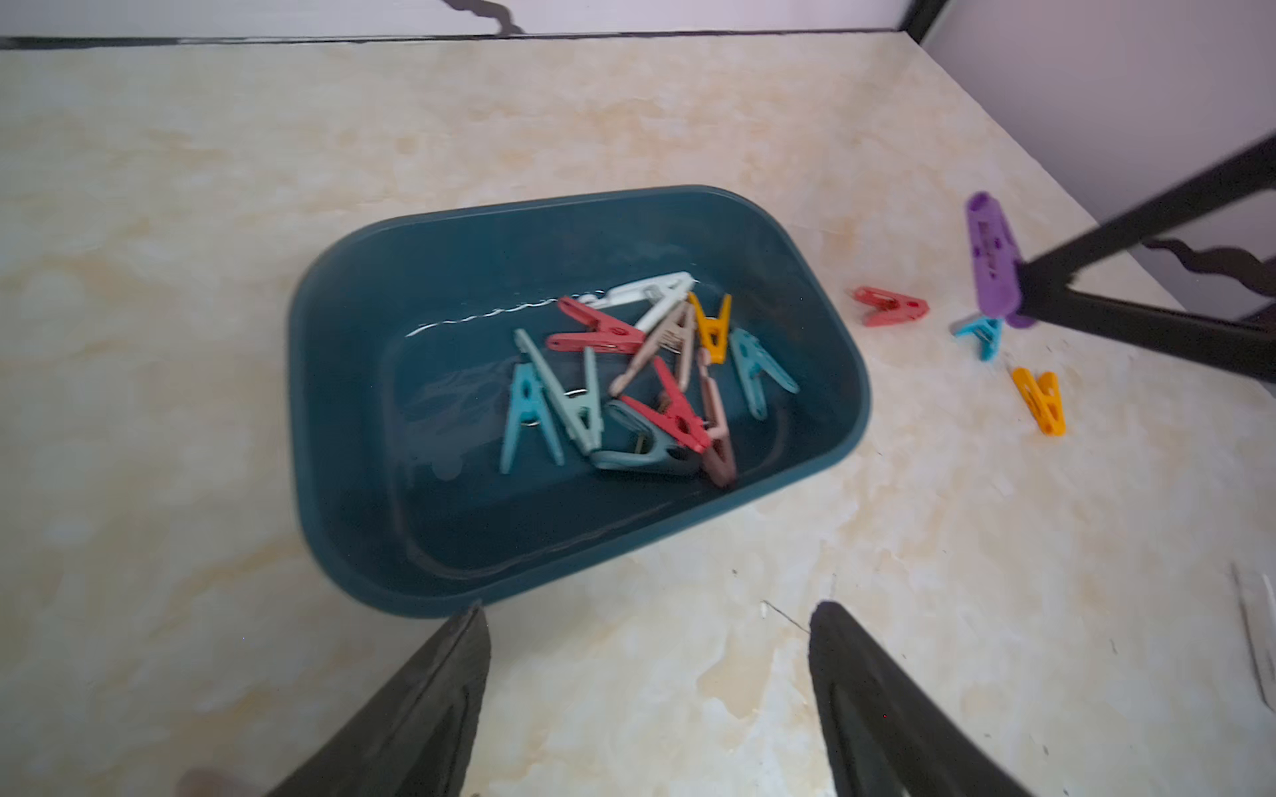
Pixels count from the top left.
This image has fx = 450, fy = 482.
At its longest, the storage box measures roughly 24.6 cm.
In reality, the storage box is 16.4 cm wide.
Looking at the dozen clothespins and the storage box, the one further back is the dozen clothespins.
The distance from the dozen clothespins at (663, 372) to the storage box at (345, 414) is 15.0 cm.
